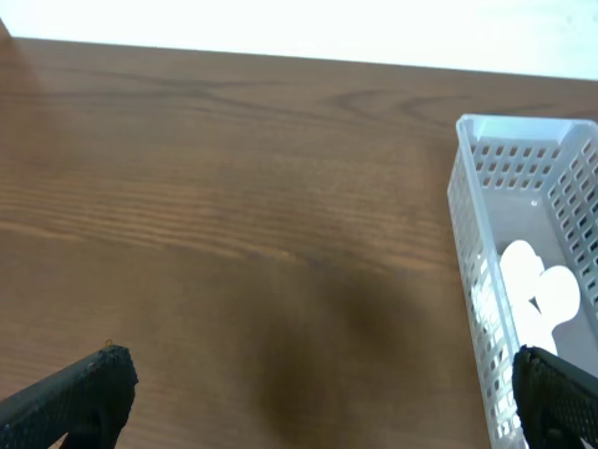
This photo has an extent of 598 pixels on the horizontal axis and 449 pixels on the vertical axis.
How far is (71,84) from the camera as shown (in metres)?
0.570

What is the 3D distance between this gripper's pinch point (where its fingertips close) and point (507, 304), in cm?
20.0

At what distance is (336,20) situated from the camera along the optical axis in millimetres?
544

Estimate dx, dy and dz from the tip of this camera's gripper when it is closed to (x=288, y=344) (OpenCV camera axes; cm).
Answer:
(-1.2, 6.4, 23.5)

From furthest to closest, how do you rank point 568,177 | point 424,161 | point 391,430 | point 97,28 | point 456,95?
point 97,28, point 456,95, point 424,161, point 568,177, point 391,430

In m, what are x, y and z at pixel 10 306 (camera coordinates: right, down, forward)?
(-0.250, 0.071, 0.360)

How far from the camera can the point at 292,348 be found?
327 millimetres

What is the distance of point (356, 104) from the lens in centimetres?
52.5

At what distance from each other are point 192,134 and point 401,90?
0.923ft

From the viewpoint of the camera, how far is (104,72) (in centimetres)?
58.6

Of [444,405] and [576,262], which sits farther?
[576,262]

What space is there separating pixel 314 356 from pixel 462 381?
11.7cm

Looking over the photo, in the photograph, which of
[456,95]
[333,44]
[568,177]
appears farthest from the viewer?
[333,44]

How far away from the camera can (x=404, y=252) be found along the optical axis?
0.381m

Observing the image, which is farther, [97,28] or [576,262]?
[97,28]

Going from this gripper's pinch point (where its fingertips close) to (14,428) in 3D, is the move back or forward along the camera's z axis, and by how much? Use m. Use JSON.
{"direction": "back", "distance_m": 0.031}

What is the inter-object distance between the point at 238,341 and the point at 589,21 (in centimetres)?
56.3

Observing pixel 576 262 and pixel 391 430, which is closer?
pixel 391 430

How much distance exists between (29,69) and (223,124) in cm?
32.3

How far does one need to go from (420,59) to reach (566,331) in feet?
1.339

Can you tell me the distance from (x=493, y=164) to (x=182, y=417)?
35.8cm

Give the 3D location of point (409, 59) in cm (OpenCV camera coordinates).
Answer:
(15.8, -23.6, 57.0)

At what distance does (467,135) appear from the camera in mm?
368

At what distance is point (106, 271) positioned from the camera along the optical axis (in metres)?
0.380

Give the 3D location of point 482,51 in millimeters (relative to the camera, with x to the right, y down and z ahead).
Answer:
(253, -238, 542)

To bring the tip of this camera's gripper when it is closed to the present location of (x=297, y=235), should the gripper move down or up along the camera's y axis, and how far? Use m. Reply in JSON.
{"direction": "up", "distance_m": 0.024}

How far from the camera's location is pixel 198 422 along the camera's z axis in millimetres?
296
